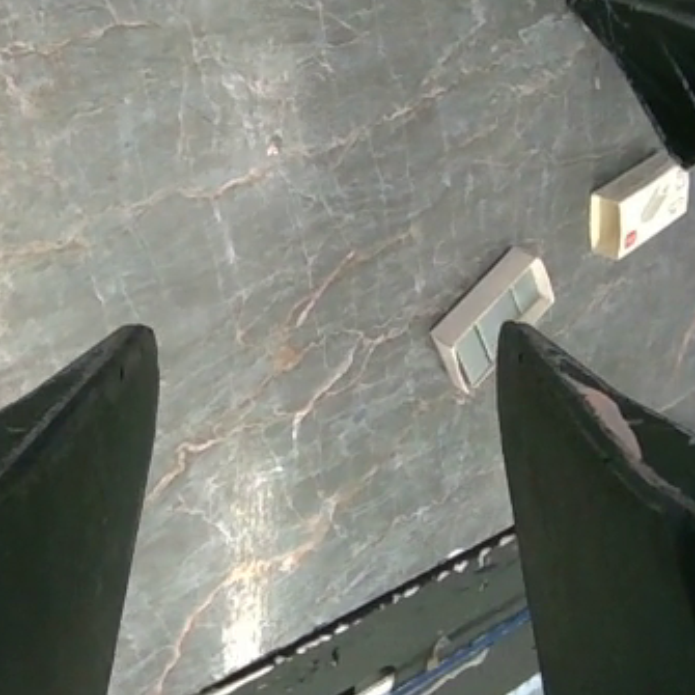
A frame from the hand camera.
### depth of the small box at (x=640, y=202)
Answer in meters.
0.402 m

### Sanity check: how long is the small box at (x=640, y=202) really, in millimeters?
55 mm

